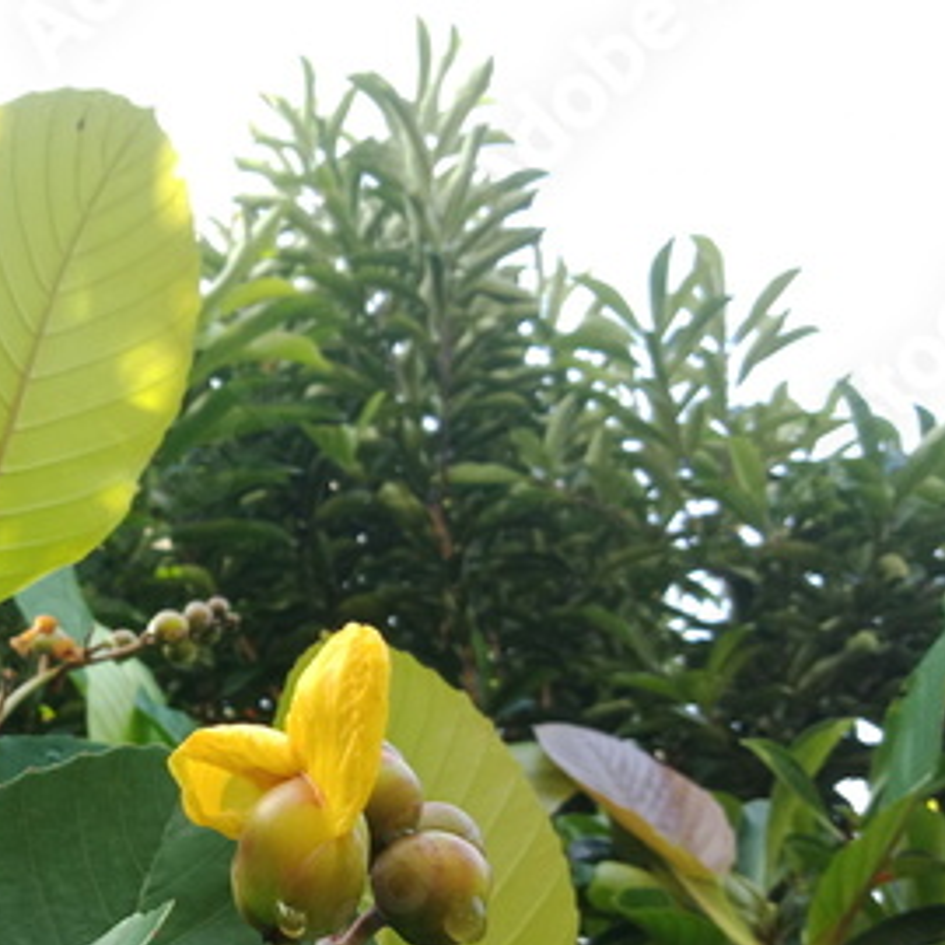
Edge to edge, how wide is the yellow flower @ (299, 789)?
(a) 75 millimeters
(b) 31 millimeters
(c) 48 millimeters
b
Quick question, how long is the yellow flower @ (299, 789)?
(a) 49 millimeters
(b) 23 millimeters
a
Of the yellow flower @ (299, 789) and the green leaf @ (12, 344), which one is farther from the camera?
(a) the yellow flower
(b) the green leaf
b
